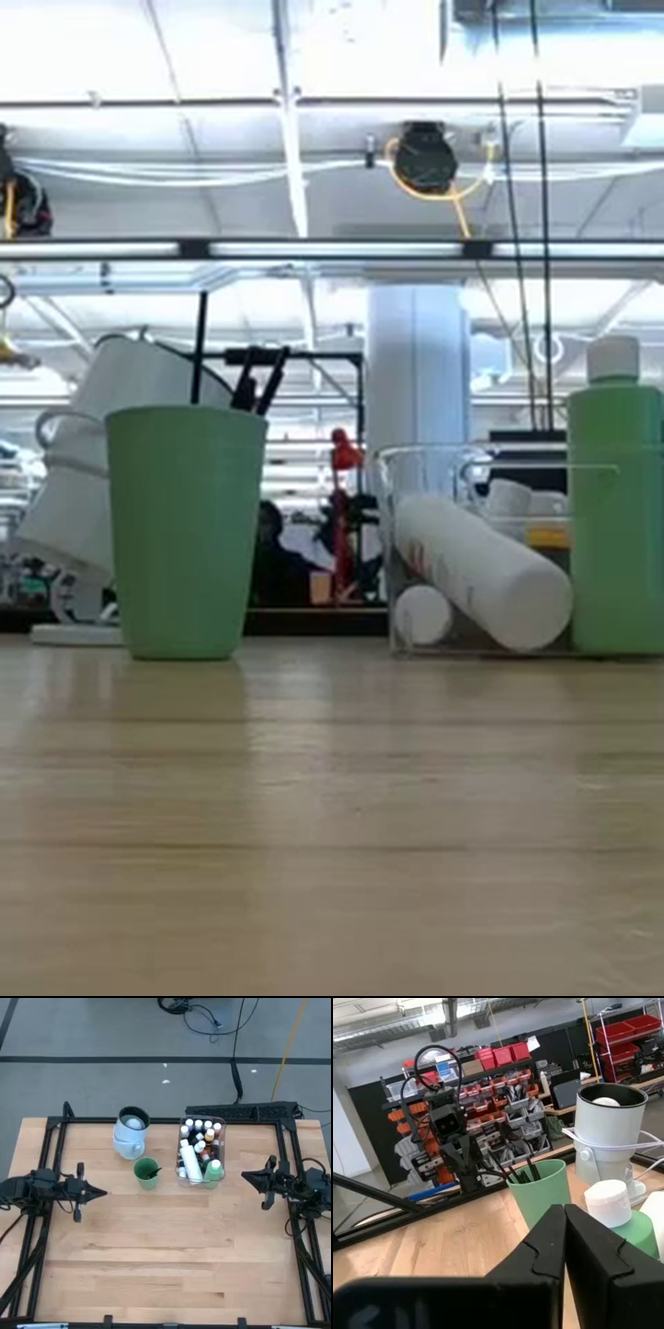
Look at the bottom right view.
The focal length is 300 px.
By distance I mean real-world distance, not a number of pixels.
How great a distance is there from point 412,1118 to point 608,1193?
248.6 centimetres

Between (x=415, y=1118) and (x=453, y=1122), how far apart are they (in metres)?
2.019

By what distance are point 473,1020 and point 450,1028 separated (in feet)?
1.277

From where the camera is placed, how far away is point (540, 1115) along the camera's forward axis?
7.361 feet

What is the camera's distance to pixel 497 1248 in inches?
19.58

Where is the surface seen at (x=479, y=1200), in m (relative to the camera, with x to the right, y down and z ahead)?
(-0.044, 0.091, 0.743)

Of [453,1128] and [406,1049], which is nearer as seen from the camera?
[453,1128]

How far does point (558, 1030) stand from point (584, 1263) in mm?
5187

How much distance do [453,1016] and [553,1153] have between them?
4312mm

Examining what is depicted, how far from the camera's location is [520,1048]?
7.229 feet

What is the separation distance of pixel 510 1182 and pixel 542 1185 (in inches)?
1.94

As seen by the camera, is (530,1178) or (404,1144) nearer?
(530,1178)

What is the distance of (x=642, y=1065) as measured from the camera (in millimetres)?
2560

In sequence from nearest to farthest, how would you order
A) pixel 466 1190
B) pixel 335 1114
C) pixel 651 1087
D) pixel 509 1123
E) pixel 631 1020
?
1. pixel 466 1190
2. pixel 509 1123
3. pixel 651 1087
4. pixel 631 1020
5. pixel 335 1114

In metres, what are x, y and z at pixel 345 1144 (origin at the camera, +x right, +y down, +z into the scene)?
(-2.311, -0.286, 4.844)

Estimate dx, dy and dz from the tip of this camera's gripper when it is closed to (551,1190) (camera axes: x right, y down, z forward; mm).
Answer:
(46, 16, 278)

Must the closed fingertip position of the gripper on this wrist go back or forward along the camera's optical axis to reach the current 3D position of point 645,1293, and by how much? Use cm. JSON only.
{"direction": "back", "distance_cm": 6.5}

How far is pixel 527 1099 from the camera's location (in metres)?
2.234

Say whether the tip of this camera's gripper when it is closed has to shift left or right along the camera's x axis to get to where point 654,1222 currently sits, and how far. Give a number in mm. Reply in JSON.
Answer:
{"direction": "right", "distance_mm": 126}

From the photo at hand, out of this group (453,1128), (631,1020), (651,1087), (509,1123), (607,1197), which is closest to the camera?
(607,1197)

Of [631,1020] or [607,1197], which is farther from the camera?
[631,1020]

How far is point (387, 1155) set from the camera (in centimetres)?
386.1

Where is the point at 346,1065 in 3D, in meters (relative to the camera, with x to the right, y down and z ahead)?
(-2.299, -1.493, 4.847)

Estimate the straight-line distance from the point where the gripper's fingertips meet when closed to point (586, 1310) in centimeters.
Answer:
3.8

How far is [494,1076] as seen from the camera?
2.245 meters

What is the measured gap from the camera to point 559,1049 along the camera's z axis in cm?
474.4

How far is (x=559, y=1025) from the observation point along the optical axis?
469.6 cm
